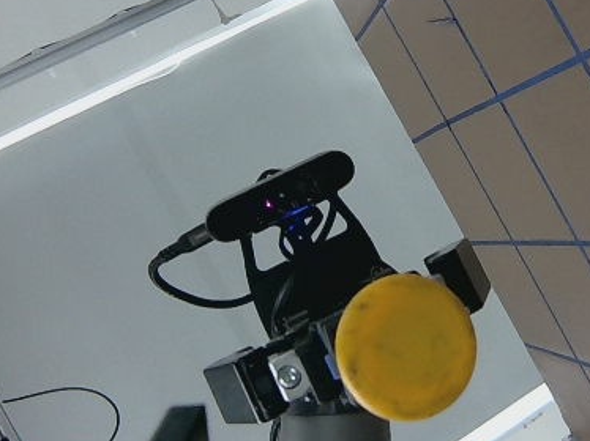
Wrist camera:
(1) How far to the left or right of where the gripper is pointing is the cap in inches? Number only. Use signs: + is left.
Solution: 0.1
(2) Looking at this photo, what's the depth of the cap in inches? Number only.
Solution: 7.8
